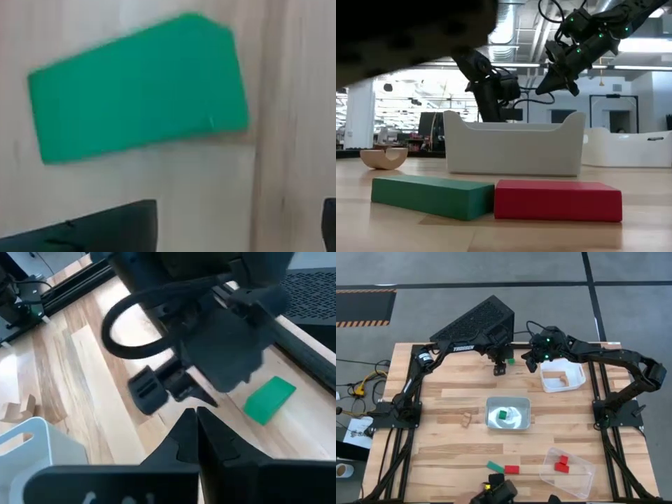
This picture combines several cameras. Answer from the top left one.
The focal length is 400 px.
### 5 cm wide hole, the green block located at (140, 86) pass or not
Yes

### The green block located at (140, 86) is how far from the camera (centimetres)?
10.9 cm

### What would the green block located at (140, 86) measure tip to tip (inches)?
2.5 in

